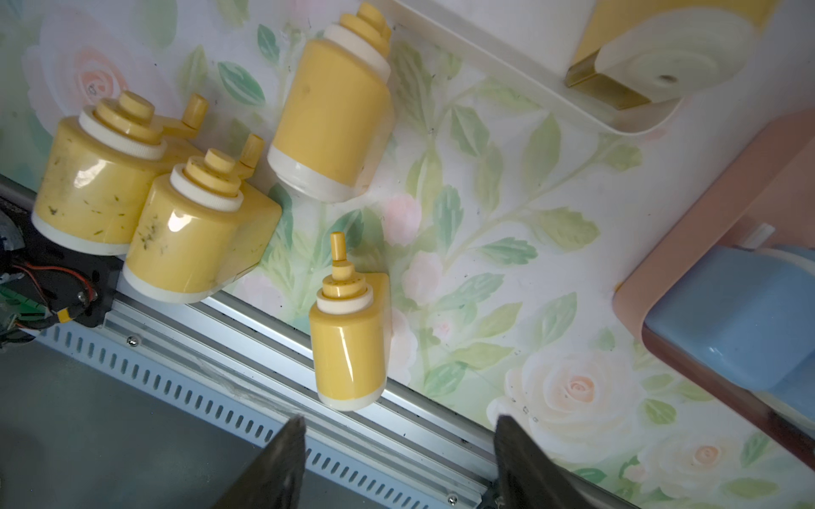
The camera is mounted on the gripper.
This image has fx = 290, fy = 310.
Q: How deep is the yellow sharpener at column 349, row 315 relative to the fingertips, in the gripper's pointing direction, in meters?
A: The forward offset of the yellow sharpener at column 349, row 315 from the gripper's fingertips along the gripper's pointing direction is 0.074 meters.
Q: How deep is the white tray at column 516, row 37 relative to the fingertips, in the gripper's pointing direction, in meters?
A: The forward offset of the white tray at column 516, row 37 from the gripper's fingertips along the gripper's pointing direction is 0.172 meters.
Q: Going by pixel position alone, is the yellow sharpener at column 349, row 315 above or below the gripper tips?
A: In the picture, the yellow sharpener at column 349, row 315 is above the gripper tips.
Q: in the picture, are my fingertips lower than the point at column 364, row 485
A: No.
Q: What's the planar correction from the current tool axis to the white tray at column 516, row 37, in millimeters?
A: In gripper coordinates, pointing the fingers straight at the white tray at column 516, row 37 calls for a shift of 76 millimeters right and 129 millimeters up.
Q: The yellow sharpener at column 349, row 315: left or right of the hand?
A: To line up with the yellow sharpener at column 349, row 315, the gripper must shift left.
